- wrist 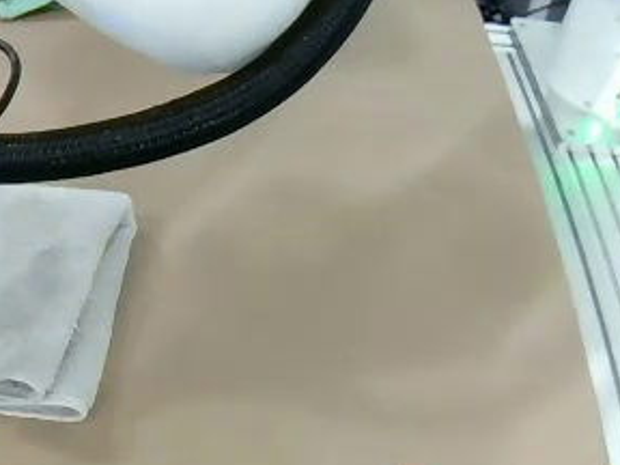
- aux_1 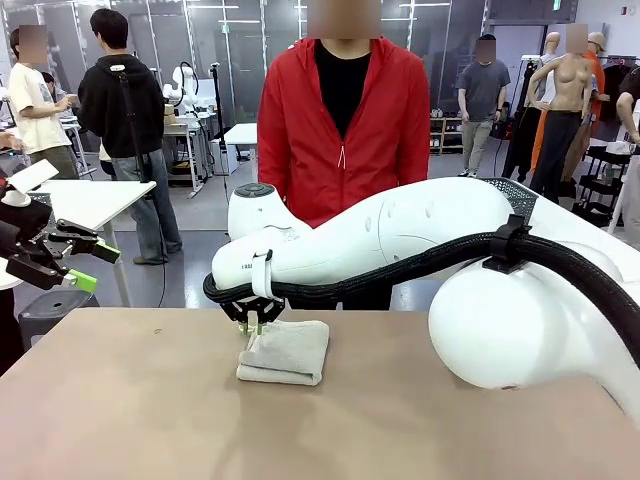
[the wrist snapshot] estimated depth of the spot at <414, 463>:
46 centimeters
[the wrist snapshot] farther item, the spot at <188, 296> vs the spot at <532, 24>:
the spot at <532, 24>
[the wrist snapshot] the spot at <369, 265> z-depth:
56 centimeters
